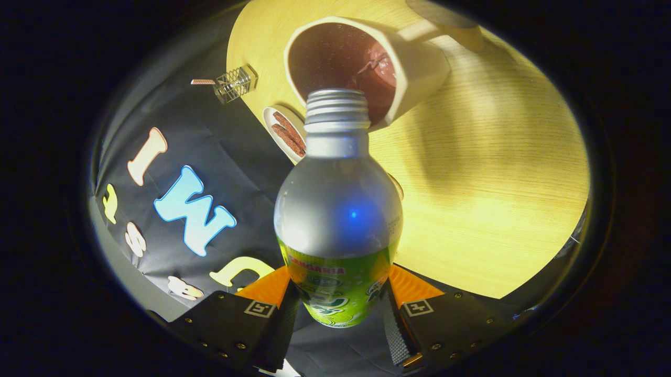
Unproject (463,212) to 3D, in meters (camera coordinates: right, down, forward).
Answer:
(0.189, 0.031, 0.213)

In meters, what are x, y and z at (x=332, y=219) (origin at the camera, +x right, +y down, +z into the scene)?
(-0.003, 0.011, 0.066)

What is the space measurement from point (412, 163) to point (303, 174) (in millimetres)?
195

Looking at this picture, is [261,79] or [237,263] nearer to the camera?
[261,79]

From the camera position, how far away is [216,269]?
53.5 cm

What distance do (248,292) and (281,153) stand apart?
0.609m

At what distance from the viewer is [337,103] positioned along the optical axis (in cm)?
6.4

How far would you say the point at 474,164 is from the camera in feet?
0.489

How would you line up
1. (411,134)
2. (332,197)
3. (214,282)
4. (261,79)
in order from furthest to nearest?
(214,282) > (261,79) > (411,134) > (332,197)

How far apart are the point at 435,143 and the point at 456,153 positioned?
29mm

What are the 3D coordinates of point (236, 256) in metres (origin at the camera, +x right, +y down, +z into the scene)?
(-0.431, 0.289, 0.573)

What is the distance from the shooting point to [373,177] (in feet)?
0.244

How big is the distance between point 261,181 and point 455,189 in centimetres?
60.2

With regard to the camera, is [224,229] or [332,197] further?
[224,229]

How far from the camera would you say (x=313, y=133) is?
0.072 meters

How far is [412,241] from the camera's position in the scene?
0.399 metres

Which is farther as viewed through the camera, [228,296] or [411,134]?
[411,134]

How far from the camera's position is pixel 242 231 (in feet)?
1.904

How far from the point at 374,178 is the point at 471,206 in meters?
0.211

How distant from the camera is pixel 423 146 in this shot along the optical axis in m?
0.187

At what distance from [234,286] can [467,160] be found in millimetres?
931

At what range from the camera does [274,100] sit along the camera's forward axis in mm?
331

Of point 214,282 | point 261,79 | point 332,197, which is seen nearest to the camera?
point 332,197
